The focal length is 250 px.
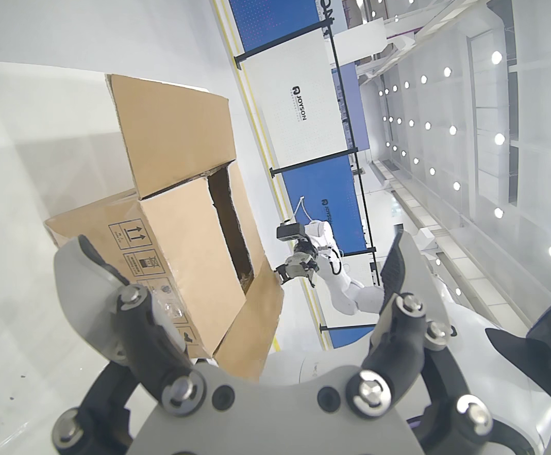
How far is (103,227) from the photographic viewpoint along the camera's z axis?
0.283 m

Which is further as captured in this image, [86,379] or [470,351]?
[470,351]

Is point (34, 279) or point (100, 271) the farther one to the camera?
point (34, 279)

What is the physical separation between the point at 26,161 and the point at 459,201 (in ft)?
22.323

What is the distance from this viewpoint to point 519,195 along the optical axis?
12.685 feet

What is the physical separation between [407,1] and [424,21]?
48.27 inches

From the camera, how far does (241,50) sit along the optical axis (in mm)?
2863

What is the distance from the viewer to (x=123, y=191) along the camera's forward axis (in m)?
0.426

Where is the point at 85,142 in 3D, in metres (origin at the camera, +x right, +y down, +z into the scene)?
(-0.298, -0.133, 0.373)

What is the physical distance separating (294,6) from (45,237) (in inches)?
131.86

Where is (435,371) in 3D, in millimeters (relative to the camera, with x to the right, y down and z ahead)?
(49, 44, 72)

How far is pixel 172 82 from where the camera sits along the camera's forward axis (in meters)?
1.722

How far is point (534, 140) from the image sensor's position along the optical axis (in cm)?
340.5

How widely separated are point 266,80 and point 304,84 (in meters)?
0.472

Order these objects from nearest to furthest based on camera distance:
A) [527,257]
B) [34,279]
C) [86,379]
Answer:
[34,279] < [86,379] < [527,257]

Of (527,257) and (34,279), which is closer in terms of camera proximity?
(34,279)

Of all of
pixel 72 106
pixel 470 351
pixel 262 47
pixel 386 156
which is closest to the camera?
pixel 72 106

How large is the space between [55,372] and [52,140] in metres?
0.304

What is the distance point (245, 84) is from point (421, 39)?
14.542ft

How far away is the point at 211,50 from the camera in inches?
93.64

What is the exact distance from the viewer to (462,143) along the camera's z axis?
16.215ft

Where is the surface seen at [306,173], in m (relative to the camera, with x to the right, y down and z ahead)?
(0.421, -0.720, 3.290)

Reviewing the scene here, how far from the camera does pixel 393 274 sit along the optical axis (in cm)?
10.5
